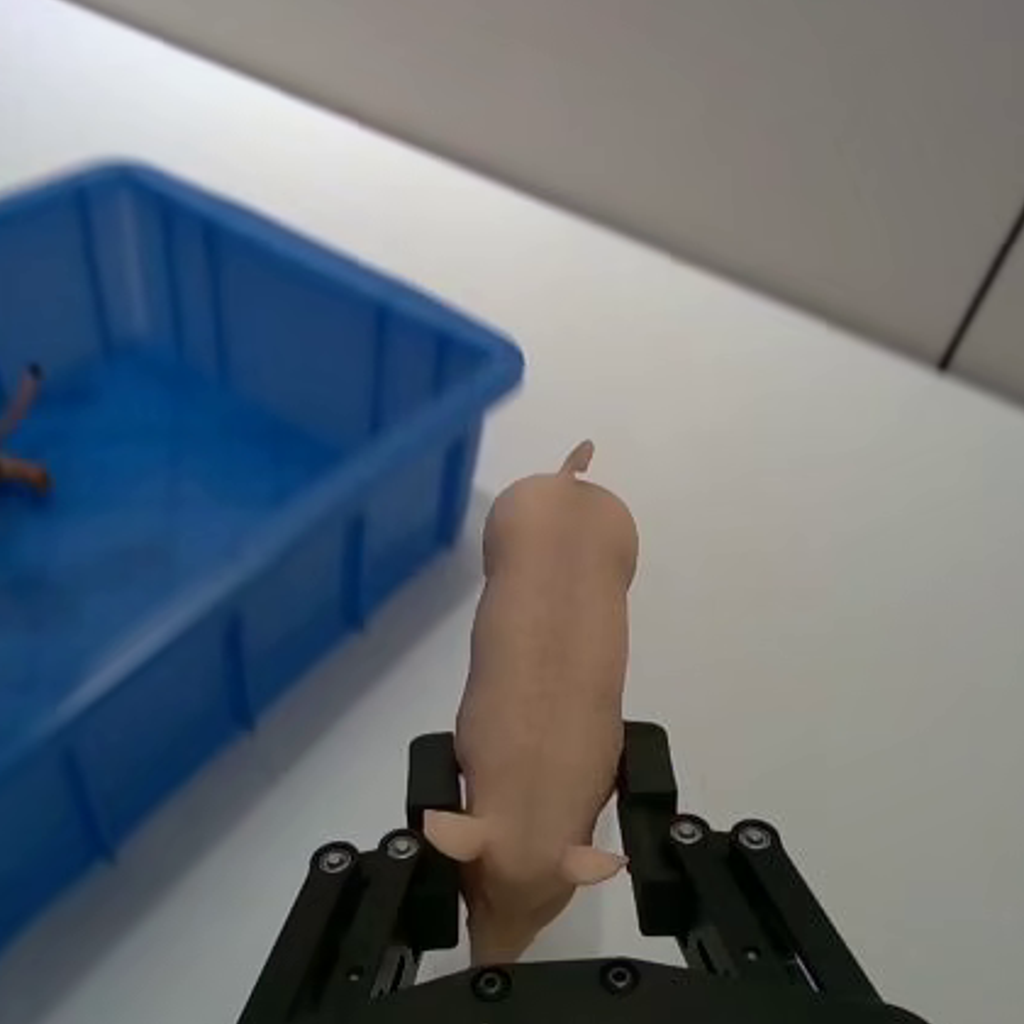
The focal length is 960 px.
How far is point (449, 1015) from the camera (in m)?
0.107
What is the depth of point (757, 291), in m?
0.497
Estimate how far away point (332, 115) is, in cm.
57.4
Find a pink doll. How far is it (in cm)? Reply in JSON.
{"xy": [544, 640], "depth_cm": 16.6}
